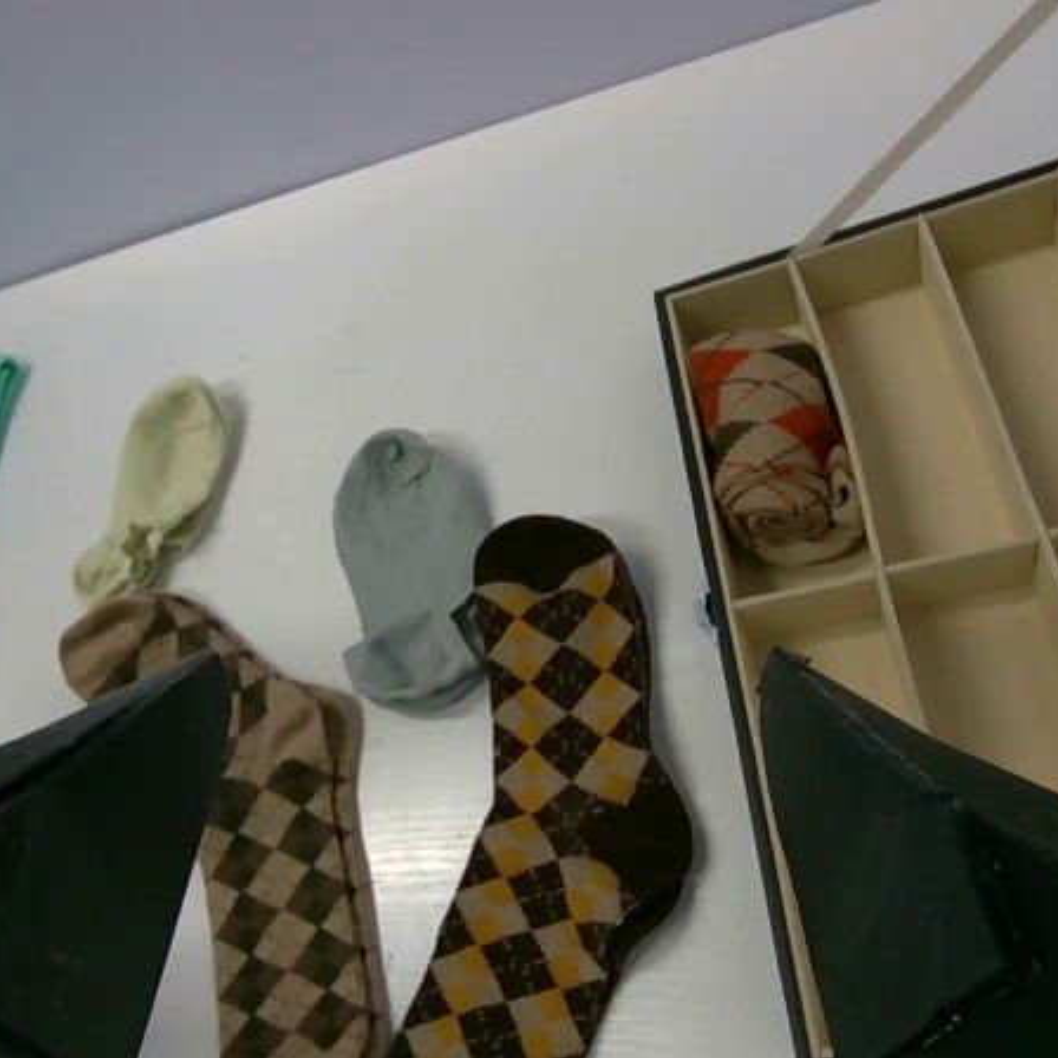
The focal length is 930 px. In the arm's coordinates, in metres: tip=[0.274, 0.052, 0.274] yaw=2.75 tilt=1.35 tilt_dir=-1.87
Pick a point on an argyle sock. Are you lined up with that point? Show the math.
Argyle sock: at (579, 863)
Going straight down, the gripper lands at: (778, 883)
Error right in the image ≈ -0.078 m
Error up in the image ≈ 0.010 m
Image right, in the arm's axes = (cos(yaw), sin(yaw)) = (cos(2.75), sin(2.75)) = (-0.924, 0.382)
Image up, in the arm's axes = (-sin(yaw), cos(yaw)) = (-0.382, -0.924)
Move = error right × image right + error up × image up = -0.078 × (-0.924, 0.382) + 0.010 × (-0.382, -0.924) = (0.068, -0.039) m
New position = tip + move = (0.274, 0.052) + (0.068, -0.039) = (0.342, 0.013) m
Length of the move = √(0.068² + (-0.039)²) = 0.078 m
Lined up (within 0.02 m)? 0.078 ≥ 0.02, so no
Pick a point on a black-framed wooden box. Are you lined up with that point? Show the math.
Black-framed wooden box: at (1035, 341)
Going straight down, the gripper lands at: (778, 883)
Error right in the image ≈ 0.141 m
Error up in the image ≈ 0.226 m
Image right, in the arm's axes = (cos(yaw), sin(yaw)) = (cos(2.75), sin(2.75)) = (-0.924, 0.382)
Image up, in the arm's axes = (-sin(yaw), cos(yaw)) = (-0.382, -0.924)
Move = error right × image right + error up × image up = 0.141 × (-0.924, 0.382) + 0.226 × (-0.382, -0.924) = (-0.217, -0.155) m
New position = tip + move = (0.274, 0.052) + (-0.217, -0.155) = (0.057, -0.103) m
Length of the move = √((-0.217)² + (-0.155)²) = 0.267 m
Lined up (within 0.02 m)? 0.267 ≥ 0.02, so no
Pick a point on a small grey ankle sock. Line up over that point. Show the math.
Small grey ankle sock: at (412, 518)
Going straight down, the gripper lands at: (778, 883)
Error right in the image ≈ -0.169 m
Error up in the image ≈ 0.193 m
Image right, in the arm's axes = (cos(yaw), sin(yaw)) = (cos(2.75), sin(2.75)) = (-0.924, 0.382)
Image up, in the arm's axes = (-sin(yaw), cos(yaw)) = (-0.382, -0.924)
Move = error right × image right + error up × image up = -0.169 × (-0.924, 0.382) + 0.193 × (-0.382, -0.924) = (0.082, -0.243) m
New position = tip + move = (0.274, 0.052) + (0.082, -0.243) = (0.356, -0.191) m
Length of the move = √(0.082² + (-0.243)²) = 0.256 m
Lined up already (within 0.02 m)? 0.256 ≥ 0.02, so no
